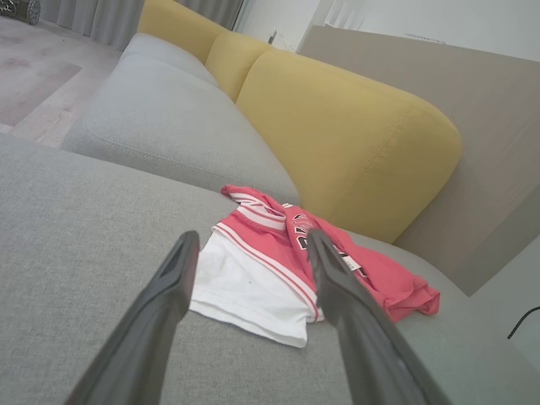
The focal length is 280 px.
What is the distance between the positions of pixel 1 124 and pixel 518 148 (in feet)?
5.178

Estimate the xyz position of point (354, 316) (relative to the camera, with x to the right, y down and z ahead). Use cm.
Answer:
(2.1, 2.9, 6.9)

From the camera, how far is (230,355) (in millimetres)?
205

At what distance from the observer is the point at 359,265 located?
370 mm

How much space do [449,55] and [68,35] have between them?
10.288 feet

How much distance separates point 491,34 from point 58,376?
1.514 metres

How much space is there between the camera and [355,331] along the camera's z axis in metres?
0.066

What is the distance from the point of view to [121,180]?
34.2 centimetres

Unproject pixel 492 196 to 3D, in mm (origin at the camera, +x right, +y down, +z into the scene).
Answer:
(559, -15, 713)

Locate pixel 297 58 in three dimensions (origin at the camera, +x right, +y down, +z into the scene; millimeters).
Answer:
(114, -591, 1159)

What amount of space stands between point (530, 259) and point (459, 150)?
402 mm

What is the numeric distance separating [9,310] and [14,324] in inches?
0.46

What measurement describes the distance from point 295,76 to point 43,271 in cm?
104.9

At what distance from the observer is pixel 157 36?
2.342m

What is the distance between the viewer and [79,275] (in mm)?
197

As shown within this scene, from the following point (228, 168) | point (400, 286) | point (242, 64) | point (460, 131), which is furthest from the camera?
point (242, 64)

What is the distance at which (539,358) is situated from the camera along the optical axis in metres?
0.722

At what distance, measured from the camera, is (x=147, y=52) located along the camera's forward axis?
143.5 cm

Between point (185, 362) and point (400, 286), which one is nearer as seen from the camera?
point (185, 362)

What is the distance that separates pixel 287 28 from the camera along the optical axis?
6.390 feet

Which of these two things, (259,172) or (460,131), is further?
(460,131)

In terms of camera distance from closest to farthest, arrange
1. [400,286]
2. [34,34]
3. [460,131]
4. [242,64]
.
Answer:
[400,286] < [460,131] < [242,64] < [34,34]

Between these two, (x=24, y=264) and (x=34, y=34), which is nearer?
(x=24, y=264)
